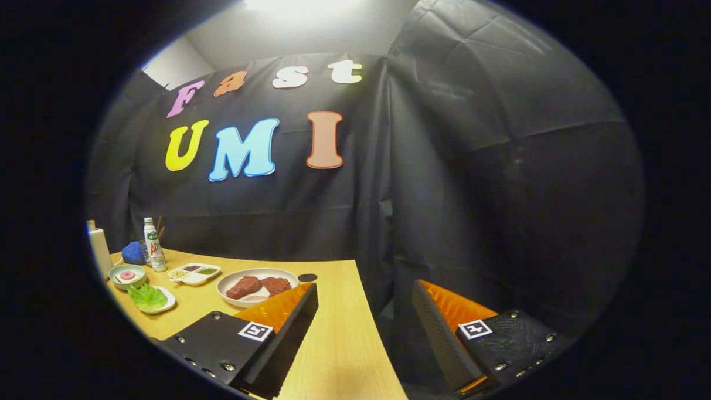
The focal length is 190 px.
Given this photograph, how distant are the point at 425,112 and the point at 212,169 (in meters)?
0.88

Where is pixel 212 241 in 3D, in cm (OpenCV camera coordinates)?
(-63.0, 19.4, 64.9)

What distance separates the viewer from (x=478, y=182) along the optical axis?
1.481 feet

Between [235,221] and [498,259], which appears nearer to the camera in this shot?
[498,259]

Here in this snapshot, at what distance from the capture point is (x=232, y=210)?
0.66 m

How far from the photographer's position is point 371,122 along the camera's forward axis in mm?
657

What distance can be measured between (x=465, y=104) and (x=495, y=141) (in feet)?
0.55

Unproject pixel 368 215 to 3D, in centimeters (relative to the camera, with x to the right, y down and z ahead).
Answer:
(4.8, 6.3, 68.2)

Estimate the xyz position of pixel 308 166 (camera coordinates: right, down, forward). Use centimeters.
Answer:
(-17.3, -14.3, 68.5)

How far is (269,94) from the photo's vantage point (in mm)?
680

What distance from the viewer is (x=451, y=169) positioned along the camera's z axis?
0.52 meters

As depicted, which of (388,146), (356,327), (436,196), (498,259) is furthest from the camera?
(388,146)

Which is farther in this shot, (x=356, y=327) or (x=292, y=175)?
(x=292, y=175)

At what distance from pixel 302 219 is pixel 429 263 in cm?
46.3

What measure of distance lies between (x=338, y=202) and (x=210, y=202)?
1.875 ft

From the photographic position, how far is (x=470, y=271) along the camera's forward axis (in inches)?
16.32

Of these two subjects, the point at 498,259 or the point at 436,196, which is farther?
the point at 436,196

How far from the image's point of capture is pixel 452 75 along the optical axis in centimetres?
45.5

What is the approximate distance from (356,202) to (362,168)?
14.4 cm

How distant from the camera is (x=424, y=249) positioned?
0.53 meters

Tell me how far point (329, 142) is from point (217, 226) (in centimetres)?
61.5

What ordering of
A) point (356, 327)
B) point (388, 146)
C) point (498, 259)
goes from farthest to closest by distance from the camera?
point (388, 146) → point (498, 259) → point (356, 327)

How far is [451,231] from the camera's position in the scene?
0.48 m
